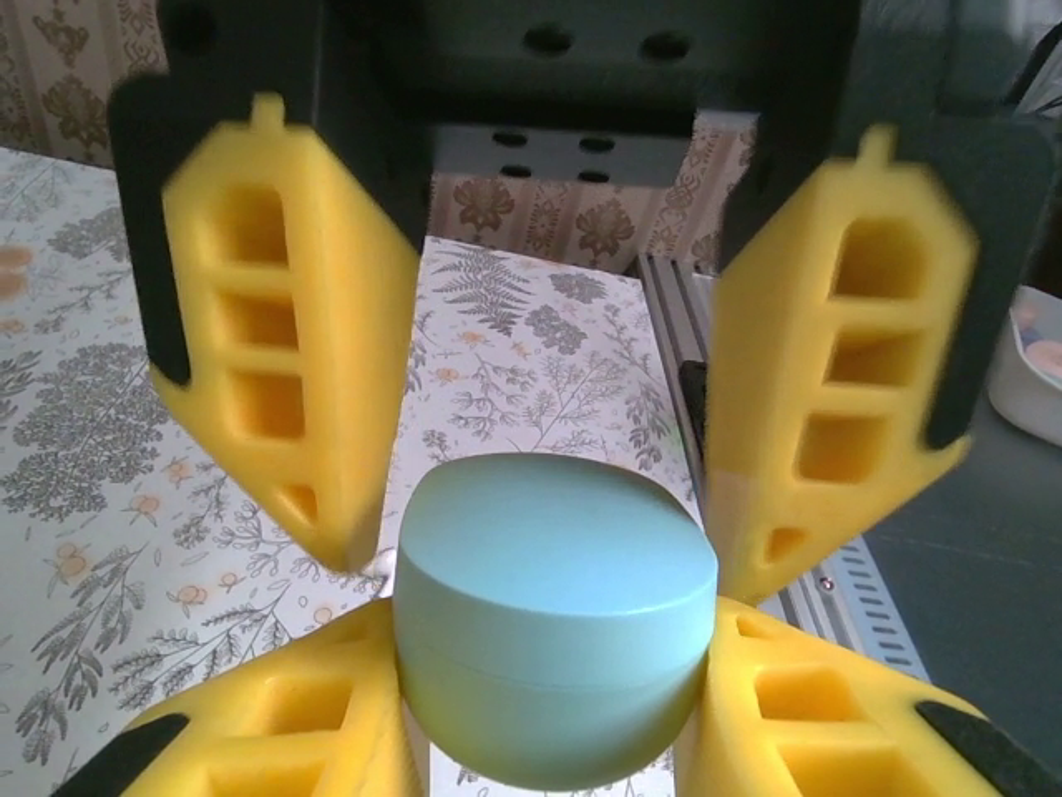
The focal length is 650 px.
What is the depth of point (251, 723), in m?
0.064
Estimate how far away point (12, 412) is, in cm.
39.3
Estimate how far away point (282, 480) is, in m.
0.093
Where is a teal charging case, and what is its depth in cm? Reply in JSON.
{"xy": [555, 598], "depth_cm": 6.4}
